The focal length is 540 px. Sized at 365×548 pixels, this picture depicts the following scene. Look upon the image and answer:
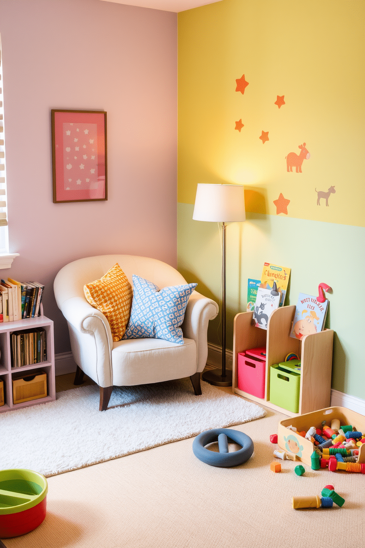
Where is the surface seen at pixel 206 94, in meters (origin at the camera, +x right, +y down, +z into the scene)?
(0.17, -1.25, 3.78)

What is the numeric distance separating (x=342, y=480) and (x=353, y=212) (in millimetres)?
1352

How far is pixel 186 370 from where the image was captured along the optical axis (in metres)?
3.24

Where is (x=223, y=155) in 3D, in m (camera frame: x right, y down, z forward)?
(0.28, -0.81, 3.71)

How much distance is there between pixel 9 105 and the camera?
332cm

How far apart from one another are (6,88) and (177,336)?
183 centimetres

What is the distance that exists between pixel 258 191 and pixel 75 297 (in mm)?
1337

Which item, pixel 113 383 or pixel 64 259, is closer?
pixel 113 383

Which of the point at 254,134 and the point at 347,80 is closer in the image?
the point at 347,80

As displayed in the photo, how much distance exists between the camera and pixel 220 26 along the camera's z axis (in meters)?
3.57

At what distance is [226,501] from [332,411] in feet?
2.95

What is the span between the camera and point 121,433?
9.36ft

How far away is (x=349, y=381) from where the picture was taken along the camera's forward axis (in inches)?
120

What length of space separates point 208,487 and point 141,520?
363mm

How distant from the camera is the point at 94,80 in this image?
3629mm

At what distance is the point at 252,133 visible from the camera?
3.46m

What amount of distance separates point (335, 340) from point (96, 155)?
6.50 ft

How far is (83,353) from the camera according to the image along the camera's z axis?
3.26m

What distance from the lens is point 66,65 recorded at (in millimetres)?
3494

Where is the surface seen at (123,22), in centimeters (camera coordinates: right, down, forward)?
(-41, -171, 368)
